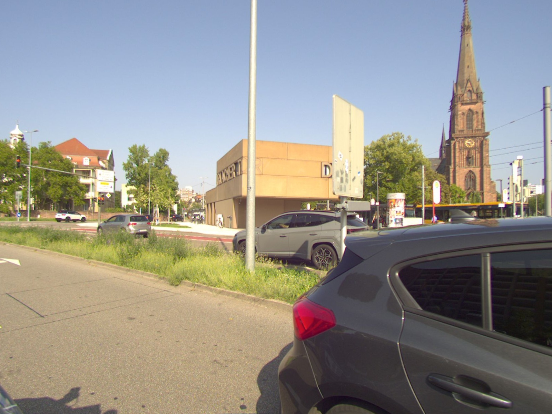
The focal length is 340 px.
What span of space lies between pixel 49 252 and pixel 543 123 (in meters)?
21.0

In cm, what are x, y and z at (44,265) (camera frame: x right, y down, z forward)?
(-657, 162, 941)

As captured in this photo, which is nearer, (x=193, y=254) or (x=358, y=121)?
(x=358, y=121)

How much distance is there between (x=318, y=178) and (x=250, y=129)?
2413cm

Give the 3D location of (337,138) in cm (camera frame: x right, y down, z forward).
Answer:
(99, -109, 566)

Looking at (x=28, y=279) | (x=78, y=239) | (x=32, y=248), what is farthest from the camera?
(x=78, y=239)

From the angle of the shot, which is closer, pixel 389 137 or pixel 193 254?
pixel 193 254

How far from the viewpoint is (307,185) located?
101 feet

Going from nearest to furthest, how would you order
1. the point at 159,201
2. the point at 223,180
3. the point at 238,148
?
the point at 238,148 < the point at 223,180 < the point at 159,201

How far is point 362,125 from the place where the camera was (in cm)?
646

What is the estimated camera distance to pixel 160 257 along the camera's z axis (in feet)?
24.9

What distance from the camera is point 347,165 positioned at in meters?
5.95

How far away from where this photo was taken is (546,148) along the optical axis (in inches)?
629

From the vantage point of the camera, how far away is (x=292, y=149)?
30.3 m

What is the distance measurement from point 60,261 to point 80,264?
1.14m

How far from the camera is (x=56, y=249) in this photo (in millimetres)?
11516

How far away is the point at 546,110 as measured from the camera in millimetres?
16015

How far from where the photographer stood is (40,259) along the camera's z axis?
1071cm

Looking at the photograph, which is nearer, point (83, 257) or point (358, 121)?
point (358, 121)

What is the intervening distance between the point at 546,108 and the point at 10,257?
73.4 ft

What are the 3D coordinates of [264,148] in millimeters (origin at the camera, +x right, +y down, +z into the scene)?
(-1003, -4859, 29459)

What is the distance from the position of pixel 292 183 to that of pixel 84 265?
2225cm

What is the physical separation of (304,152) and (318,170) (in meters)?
2.01
